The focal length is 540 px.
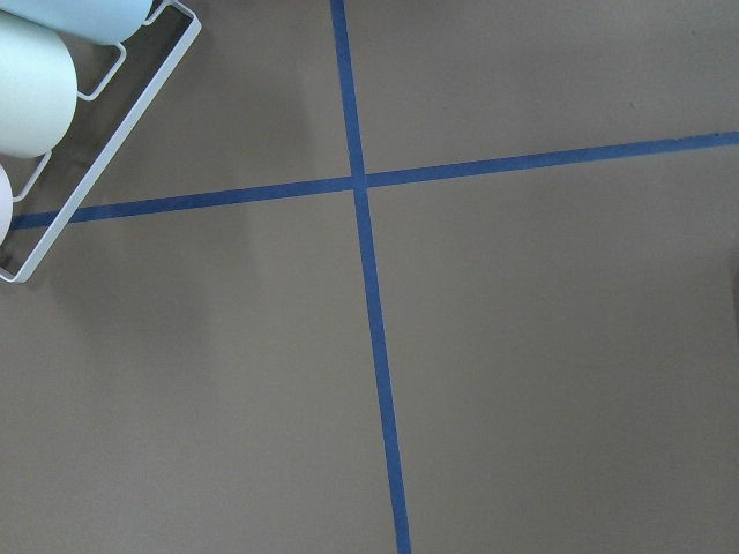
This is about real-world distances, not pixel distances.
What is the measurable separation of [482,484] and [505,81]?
0.293 m

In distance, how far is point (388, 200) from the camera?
390 mm

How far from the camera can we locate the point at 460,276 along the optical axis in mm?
390

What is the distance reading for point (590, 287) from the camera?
0.391 meters

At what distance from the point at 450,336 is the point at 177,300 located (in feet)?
0.652

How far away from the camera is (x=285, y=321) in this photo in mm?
387

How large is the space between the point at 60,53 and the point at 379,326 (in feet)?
0.836

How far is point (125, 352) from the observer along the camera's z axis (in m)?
0.384

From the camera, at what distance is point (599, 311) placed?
0.391 m

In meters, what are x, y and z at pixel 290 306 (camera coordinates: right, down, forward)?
(-0.057, 0.019, 0.387)

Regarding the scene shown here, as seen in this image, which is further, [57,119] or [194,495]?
[194,495]

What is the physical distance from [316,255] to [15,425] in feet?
0.810

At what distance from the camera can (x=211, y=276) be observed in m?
0.387

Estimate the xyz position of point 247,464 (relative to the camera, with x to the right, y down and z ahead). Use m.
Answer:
(-0.088, 0.132, 0.385)

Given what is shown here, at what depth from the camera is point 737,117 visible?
0.395 m

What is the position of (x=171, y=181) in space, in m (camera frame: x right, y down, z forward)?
(-0.143, -0.071, 0.387)

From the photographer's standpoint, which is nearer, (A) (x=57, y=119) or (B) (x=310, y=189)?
(A) (x=57, y=119)

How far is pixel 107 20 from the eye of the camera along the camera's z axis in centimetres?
29.9

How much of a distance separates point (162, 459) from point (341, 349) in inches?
5.91

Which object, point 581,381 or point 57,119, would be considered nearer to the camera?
point 57,119

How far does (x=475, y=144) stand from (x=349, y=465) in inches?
9.82
